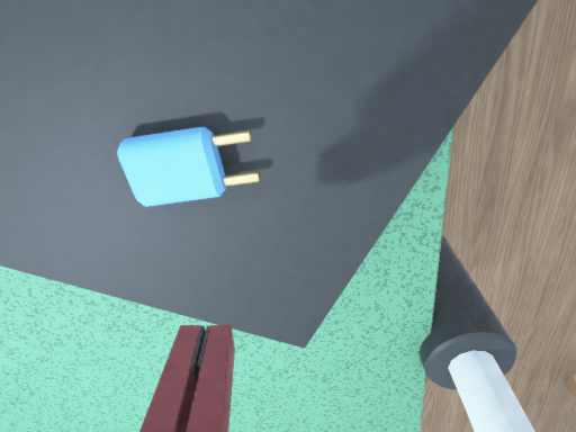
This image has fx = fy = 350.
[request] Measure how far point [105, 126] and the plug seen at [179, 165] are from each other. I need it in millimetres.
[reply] 39 millimetres
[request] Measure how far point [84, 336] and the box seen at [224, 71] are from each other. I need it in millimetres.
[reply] 335 millimetres
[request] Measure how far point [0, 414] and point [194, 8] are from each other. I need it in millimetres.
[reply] 543 millimetres
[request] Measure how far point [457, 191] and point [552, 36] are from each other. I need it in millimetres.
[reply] 441 millimetres
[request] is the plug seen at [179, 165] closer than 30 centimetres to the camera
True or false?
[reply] True
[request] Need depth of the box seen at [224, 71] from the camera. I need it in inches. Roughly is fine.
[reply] 6 inches
